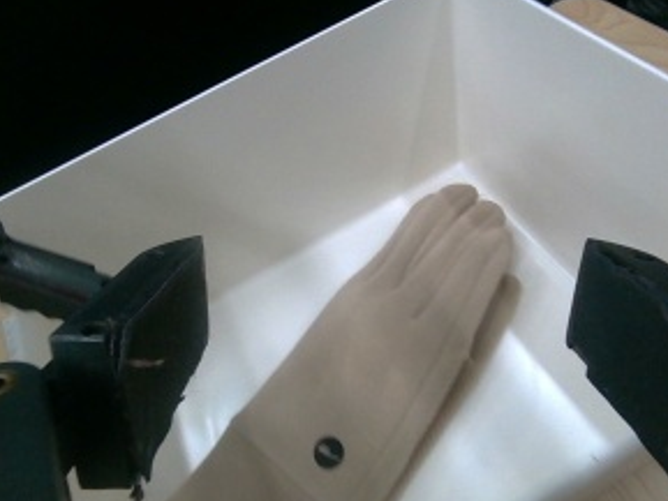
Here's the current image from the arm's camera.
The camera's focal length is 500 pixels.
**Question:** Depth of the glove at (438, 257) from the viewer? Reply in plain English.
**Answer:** About 27.4 cm from the camera.

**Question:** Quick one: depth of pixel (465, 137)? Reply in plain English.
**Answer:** I'd estimate 32.8 cm.

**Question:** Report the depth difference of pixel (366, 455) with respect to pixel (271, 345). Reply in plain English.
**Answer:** Around -6.9 cm, I think.

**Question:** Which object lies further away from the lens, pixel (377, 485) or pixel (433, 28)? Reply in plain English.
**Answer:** Probably pixel (433, 28).

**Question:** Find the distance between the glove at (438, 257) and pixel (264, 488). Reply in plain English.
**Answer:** I get 14.7 cm.

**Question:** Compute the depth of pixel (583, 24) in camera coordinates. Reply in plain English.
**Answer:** Around 41.6 cm.

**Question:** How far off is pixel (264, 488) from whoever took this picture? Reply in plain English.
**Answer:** About 24.6 cm.

